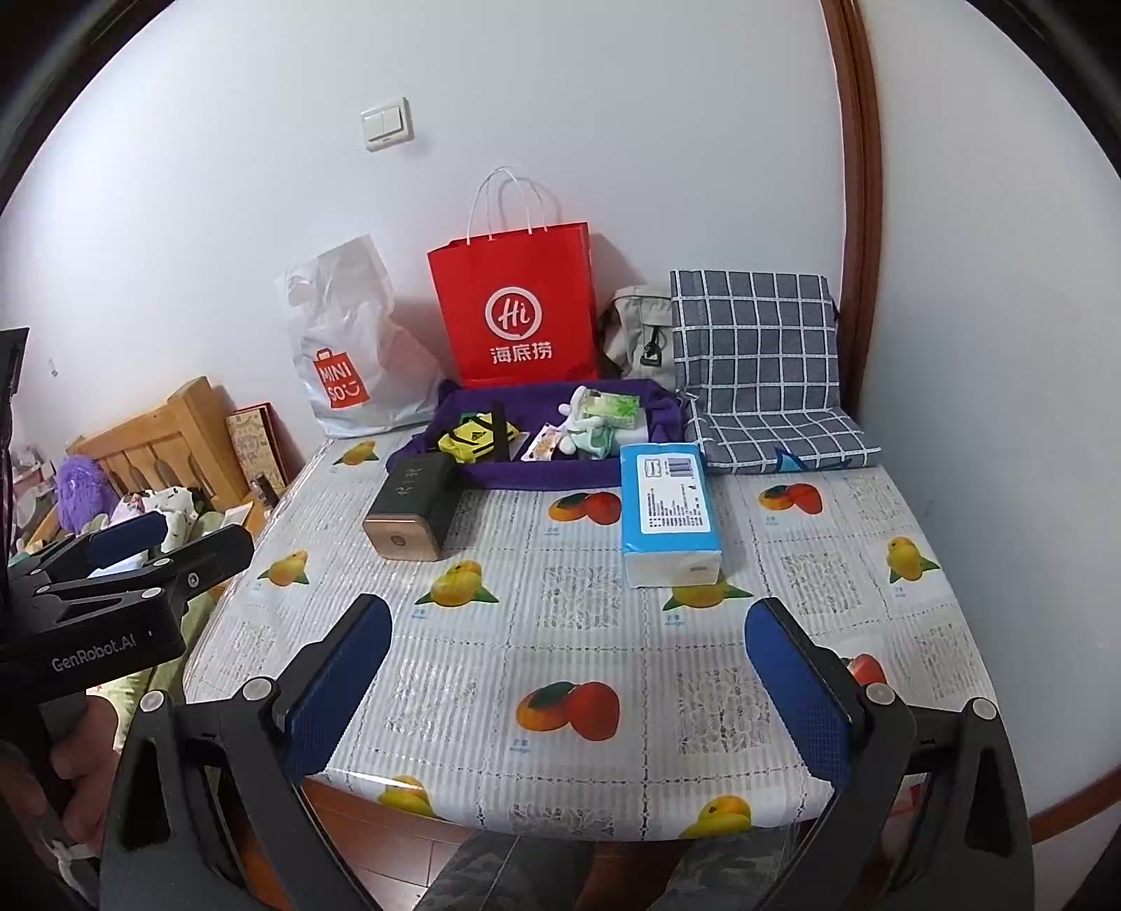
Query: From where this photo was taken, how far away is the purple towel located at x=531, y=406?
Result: 66.3 cm
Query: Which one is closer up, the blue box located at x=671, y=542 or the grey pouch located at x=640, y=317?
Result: the blue box
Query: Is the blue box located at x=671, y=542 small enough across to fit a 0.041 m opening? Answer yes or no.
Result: no
